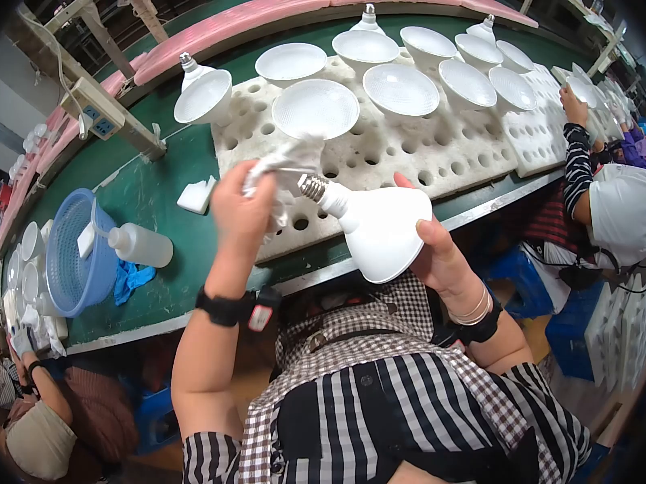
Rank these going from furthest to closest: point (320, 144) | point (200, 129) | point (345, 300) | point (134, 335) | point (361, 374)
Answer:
1. point (345, 300)
2. point (200, 129)
3. point (134, 335)
4. point (320, 144)
5. point (361, 374)

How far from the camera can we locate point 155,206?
1.367ft

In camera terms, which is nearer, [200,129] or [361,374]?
[361,374]

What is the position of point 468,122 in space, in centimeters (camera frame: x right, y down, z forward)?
(28.9, -23.5, 38.6)

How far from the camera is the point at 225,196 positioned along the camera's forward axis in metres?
0.249

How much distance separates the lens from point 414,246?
8.71 inches

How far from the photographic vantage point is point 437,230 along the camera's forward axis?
0.694 ft

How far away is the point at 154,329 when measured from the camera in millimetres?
367

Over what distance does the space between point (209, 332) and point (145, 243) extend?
0.190 m

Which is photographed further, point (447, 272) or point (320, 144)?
point (320, 144)

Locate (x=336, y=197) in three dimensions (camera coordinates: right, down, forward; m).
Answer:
(0.014, -0.044, 0.239)

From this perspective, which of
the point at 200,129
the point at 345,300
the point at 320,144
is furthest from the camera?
the point at 345,300

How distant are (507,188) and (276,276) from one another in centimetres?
47.5

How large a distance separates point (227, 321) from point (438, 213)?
36.0 cm

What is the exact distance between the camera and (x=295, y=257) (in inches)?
15.09

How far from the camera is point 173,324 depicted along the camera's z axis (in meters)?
0.367

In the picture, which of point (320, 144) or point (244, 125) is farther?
point (244, 125)

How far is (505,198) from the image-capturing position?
0.383m

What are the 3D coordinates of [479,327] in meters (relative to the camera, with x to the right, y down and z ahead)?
(0.202, 0.110, 0.258)

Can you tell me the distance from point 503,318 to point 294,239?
0.319 metres

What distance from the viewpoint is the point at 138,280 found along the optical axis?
1.263 ft

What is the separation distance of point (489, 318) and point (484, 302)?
0.089ft

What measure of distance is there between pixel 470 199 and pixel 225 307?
0.429 m
